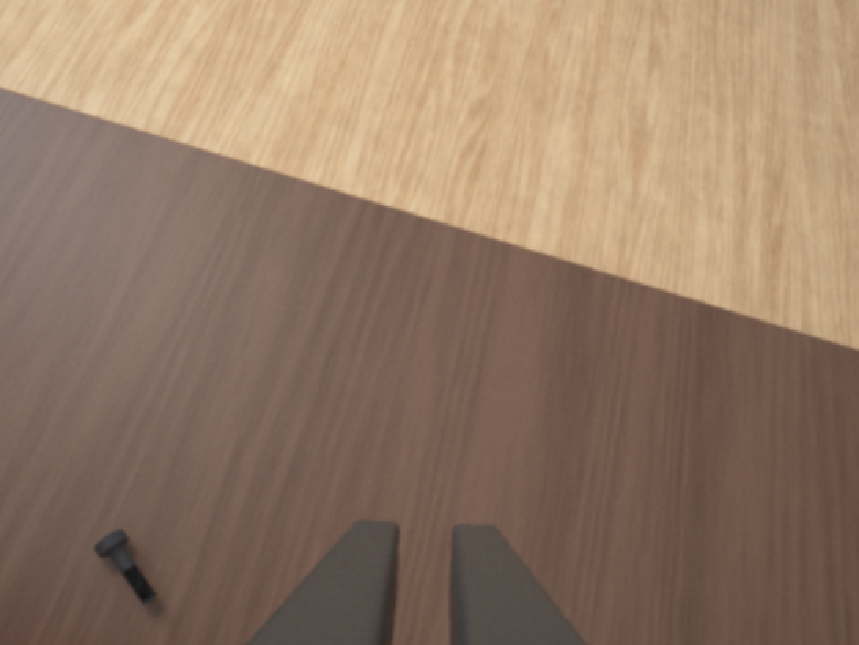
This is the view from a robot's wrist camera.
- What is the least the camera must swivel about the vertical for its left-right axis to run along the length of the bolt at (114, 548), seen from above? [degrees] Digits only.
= 49
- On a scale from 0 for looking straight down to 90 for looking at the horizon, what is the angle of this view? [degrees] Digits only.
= 26
